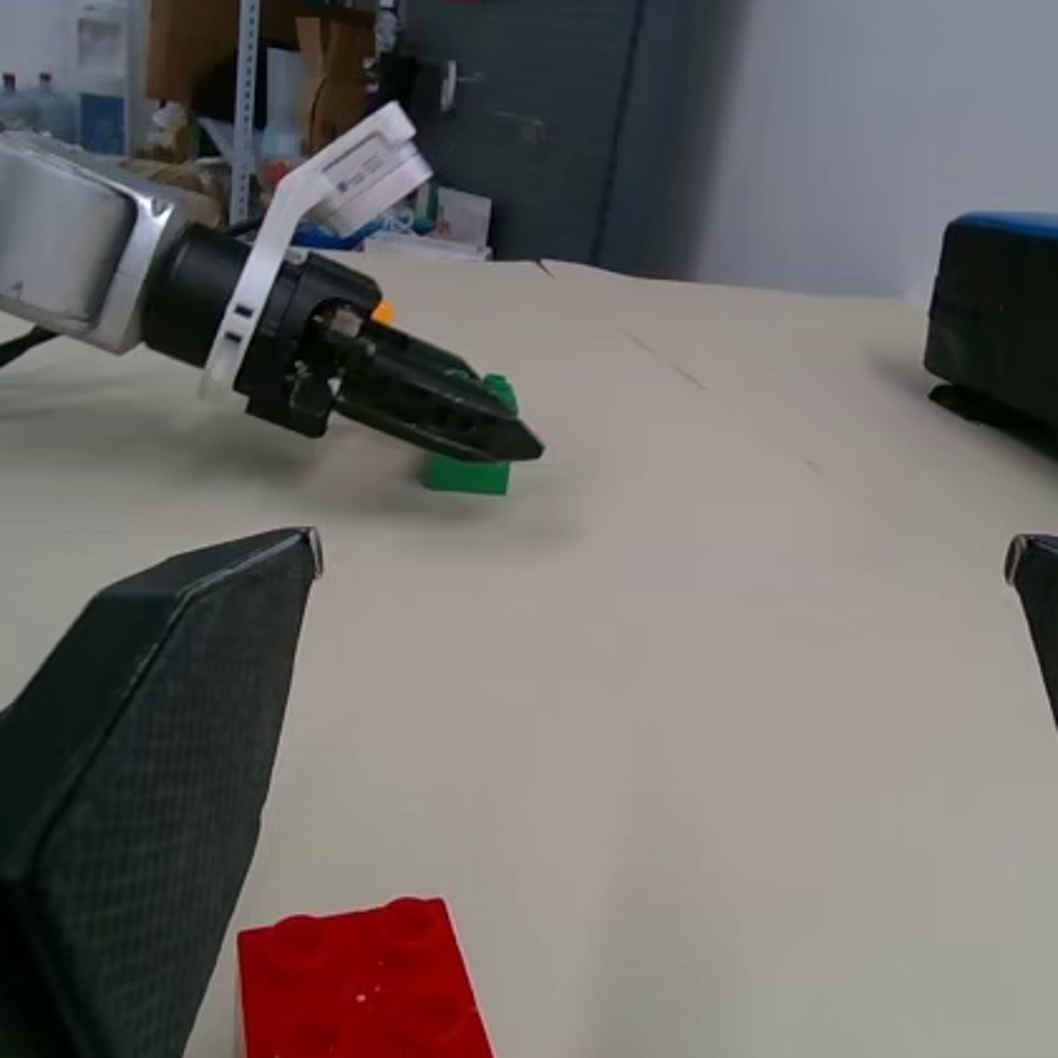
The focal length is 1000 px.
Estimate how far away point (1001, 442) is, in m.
0.562
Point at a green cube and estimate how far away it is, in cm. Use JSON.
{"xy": [469, 474], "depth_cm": 38.8}
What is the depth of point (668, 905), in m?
0.212
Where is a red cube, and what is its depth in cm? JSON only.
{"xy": [369, 1011], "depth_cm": 13.9}
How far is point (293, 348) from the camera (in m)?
0.336
